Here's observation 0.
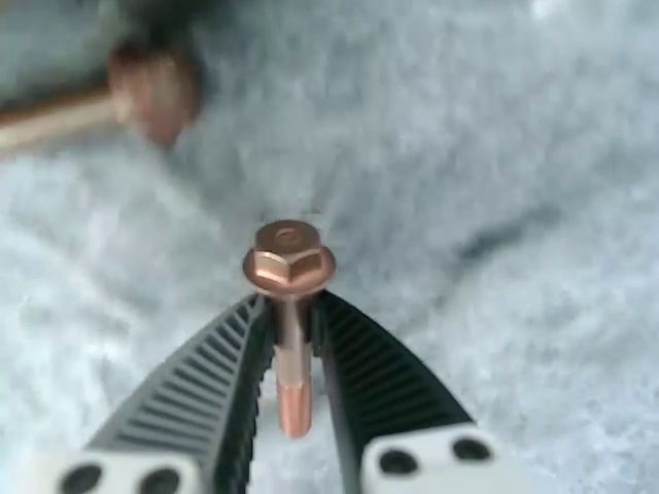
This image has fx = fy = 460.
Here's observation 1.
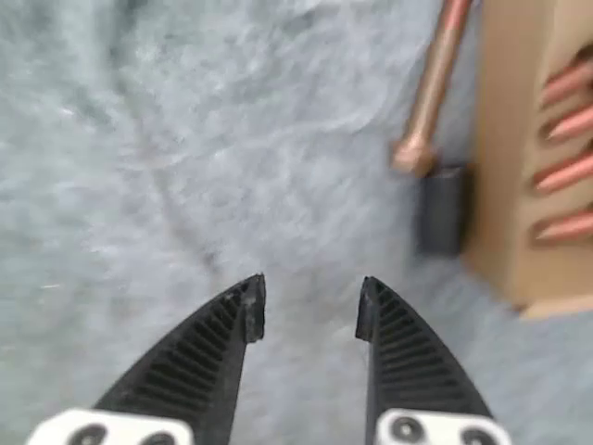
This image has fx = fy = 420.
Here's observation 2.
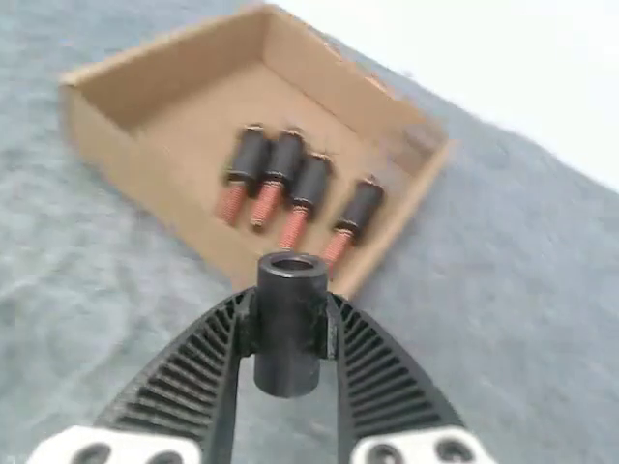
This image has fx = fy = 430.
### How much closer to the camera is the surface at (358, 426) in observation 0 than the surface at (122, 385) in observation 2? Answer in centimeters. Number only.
9.2

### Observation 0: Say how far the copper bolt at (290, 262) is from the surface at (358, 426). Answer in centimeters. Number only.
3.7

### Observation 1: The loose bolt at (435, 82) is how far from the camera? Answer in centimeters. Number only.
16.2

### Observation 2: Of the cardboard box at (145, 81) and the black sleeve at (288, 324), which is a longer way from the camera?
cardboard box

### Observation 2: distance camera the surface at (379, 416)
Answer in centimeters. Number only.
8.3

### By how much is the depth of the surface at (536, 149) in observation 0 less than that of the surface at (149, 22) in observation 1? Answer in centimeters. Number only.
3.2

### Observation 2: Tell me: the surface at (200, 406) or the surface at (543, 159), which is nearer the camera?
surface at (200, 406)

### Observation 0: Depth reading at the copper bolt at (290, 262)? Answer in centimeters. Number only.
10.2

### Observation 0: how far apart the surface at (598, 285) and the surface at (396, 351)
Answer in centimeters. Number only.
6.6

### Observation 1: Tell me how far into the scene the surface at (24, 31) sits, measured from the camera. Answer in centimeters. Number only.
13.4

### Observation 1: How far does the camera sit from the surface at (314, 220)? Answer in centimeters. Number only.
16.6

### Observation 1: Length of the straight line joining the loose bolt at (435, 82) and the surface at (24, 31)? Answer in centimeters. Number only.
14.4

